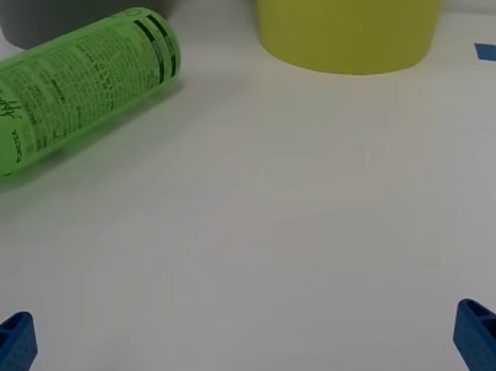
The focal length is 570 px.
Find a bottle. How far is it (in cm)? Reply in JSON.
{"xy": [5, 119], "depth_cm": 30.8}
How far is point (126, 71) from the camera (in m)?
0.374
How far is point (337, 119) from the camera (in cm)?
40.6
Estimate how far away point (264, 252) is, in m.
0.293
